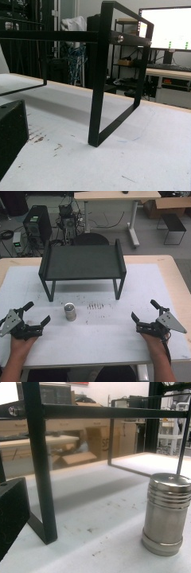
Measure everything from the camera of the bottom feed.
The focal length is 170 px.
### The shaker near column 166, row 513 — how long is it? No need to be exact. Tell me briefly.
Roughly 0.09 m.

